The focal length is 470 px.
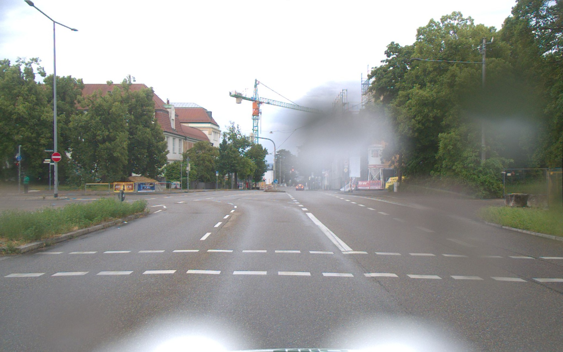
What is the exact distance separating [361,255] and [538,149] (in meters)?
14.7

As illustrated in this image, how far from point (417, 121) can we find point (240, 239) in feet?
96.4

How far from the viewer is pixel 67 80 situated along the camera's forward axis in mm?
55884

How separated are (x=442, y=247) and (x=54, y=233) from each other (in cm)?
906

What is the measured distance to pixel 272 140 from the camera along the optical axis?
54.2 metres

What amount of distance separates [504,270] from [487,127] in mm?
31164

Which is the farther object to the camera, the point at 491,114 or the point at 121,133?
the point at 121,133

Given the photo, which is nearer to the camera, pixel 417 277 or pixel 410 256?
pixel 417 277

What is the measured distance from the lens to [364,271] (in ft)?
25.8

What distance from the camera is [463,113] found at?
36431 millimetres

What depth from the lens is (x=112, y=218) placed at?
50.7 ft

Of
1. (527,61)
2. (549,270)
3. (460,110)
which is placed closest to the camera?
(549,270)

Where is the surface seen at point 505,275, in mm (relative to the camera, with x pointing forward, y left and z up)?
(7703, -3562, -1592)

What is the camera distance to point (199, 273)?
24.0 ft

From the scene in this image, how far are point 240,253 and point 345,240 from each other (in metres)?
3.14

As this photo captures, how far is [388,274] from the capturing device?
24.9 feet

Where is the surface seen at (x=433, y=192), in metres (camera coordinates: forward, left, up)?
(39.65, -12.31, -1.55)

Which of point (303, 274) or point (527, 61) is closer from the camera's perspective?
point (303, 274)

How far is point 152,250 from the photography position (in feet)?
32.5

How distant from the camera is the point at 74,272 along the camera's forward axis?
292 inches

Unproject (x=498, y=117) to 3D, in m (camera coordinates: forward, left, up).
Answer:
(37.26, -16.70, 4.16)

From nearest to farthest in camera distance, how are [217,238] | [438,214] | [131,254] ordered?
1. [131,254]
2. [217,238]
3. [438,214]

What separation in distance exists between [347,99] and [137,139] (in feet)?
111
